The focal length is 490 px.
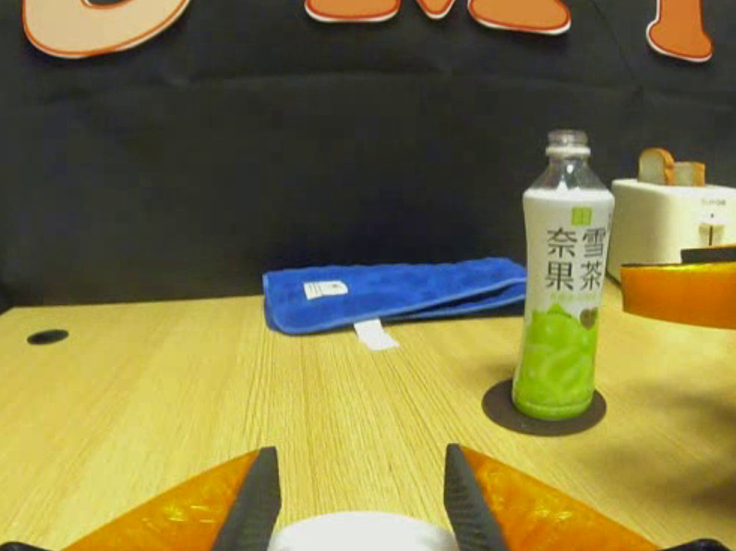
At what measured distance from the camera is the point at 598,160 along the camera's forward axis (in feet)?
1.843

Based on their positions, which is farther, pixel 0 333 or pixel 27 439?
pixel 0 333

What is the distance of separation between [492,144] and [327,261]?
0.274m

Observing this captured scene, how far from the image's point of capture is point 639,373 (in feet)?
1.178

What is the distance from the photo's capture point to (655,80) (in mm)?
512

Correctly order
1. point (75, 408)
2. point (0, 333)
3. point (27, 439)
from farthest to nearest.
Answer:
point (0, 333) > point (75, 408) > point (27, 439)

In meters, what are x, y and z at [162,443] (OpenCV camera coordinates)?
(-0.142, 0.136, 0.295)

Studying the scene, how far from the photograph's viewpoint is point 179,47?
49.3 cm

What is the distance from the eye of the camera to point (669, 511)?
0.638ft

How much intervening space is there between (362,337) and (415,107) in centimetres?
32.1

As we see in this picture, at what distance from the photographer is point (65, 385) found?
37.0cm

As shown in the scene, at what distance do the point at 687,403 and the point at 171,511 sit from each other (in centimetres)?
35.8

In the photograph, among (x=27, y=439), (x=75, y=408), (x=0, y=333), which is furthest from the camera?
(x=0, y=333)

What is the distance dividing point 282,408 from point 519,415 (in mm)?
179

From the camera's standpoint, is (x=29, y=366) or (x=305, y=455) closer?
(x=305, y=455)

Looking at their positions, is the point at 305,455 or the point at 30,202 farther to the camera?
the point at 30,202

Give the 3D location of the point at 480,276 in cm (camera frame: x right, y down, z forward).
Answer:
(13.2, 0.2, 55.0)

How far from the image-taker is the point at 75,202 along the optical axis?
0.547 m

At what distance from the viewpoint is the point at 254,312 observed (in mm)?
588

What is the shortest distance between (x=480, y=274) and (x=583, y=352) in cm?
26.8

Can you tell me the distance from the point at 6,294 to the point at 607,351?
78.0cm

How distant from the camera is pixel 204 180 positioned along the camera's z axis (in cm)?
56.3

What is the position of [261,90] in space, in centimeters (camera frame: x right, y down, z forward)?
(-12.8, -25.3, 52.9)
